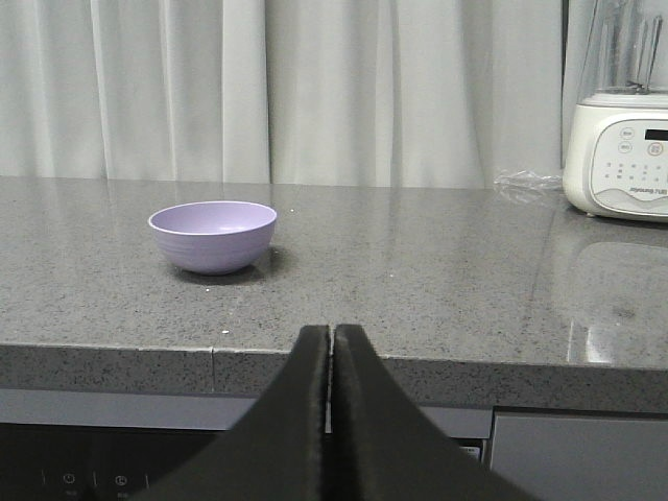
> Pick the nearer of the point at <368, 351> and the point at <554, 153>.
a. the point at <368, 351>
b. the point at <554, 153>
a.
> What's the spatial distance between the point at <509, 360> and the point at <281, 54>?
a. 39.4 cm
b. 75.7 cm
b.
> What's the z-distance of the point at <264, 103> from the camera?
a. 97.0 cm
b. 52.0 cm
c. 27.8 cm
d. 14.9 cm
a.
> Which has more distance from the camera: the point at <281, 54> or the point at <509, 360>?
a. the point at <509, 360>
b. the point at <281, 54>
b.
